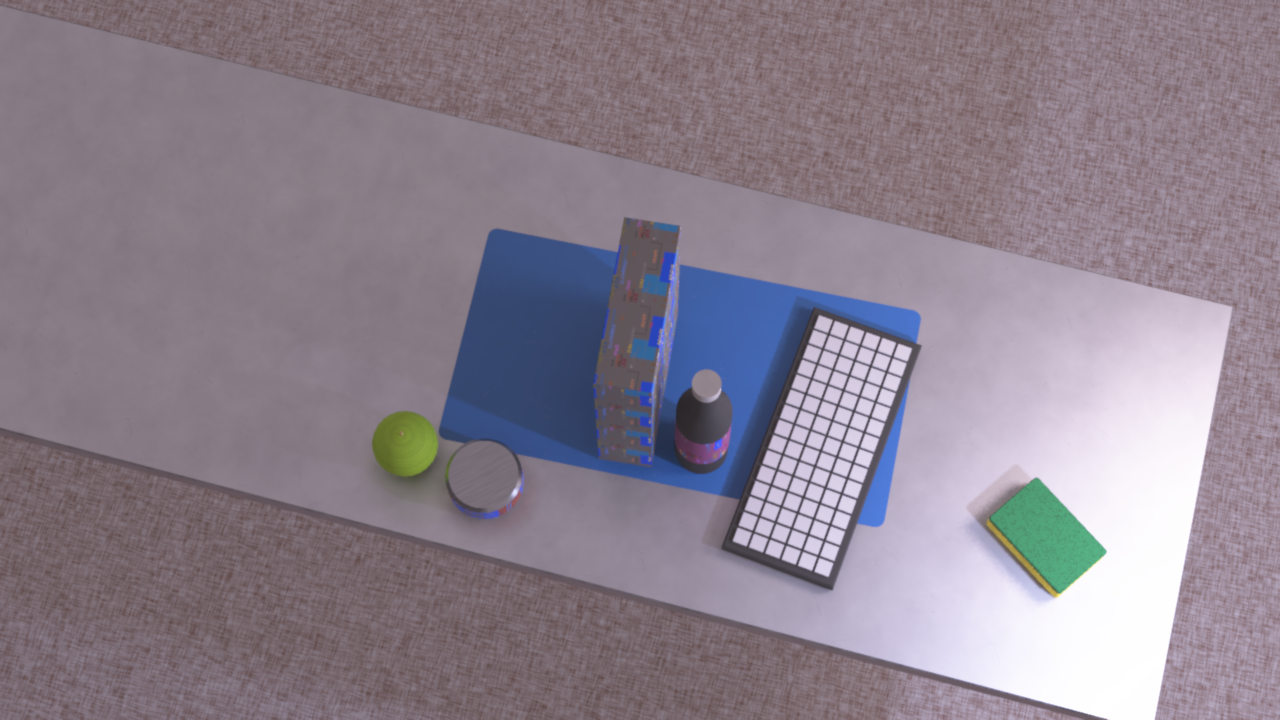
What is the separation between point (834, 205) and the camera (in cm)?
347.0

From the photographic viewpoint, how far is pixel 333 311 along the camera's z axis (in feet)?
8.092

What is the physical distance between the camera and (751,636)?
10.635 feet

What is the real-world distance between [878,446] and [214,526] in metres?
1.296

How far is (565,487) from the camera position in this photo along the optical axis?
2.398 m

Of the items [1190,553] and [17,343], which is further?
[1190,553]

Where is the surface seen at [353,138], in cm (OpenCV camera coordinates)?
(-33.7, -26.1, 253.7)

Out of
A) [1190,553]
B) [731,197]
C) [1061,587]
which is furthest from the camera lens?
[1190,553]

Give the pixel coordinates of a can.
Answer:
(484, 478)

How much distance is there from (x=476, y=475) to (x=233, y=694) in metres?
1.021

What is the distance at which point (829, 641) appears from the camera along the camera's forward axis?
234.1 centimetres

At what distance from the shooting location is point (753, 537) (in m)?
2.361

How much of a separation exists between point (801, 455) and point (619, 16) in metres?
1.383

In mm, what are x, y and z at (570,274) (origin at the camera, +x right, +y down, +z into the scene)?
(-80, -98, 2480)

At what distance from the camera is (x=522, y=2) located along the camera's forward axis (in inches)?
141.34

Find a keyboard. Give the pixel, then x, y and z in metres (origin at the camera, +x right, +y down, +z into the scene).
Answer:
(822, 448), at (0.203, 0.098, 2.397)

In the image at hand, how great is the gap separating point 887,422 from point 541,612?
99.8 centimetres

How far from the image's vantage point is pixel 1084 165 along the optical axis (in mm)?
3491

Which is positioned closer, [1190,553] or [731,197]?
[731,197]
